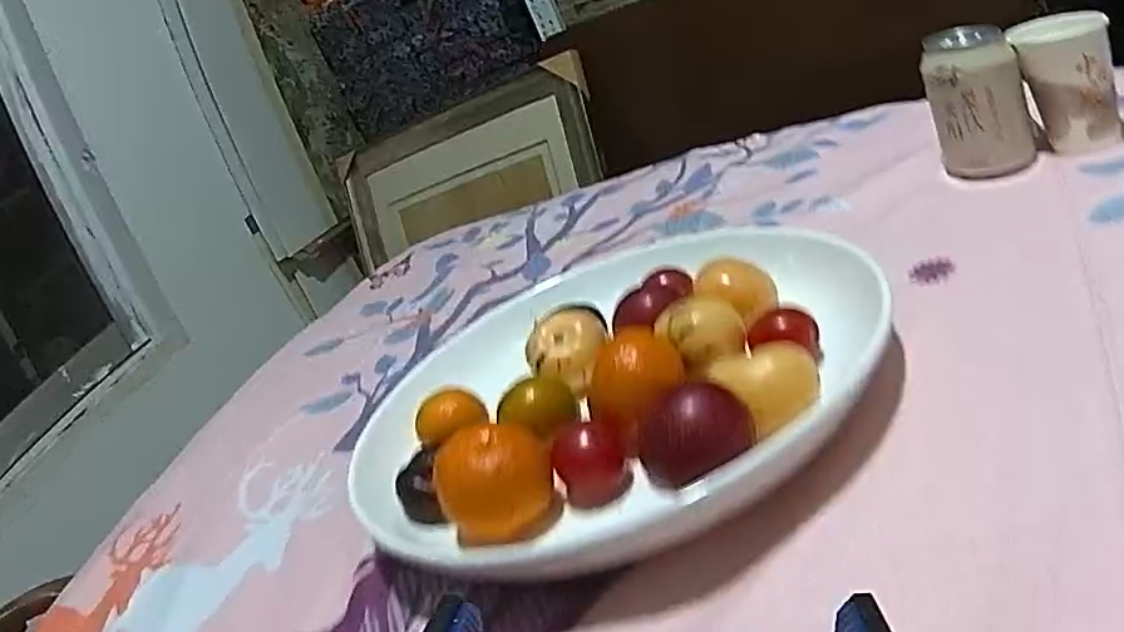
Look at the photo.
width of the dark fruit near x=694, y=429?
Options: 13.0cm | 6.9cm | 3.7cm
3.7cm
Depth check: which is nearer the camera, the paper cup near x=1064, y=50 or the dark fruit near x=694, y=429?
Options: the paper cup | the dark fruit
the dark fruit
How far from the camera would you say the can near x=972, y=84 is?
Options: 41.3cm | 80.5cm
41.3cm
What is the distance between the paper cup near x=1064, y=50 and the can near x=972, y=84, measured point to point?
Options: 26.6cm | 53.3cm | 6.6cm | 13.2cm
6.6cm
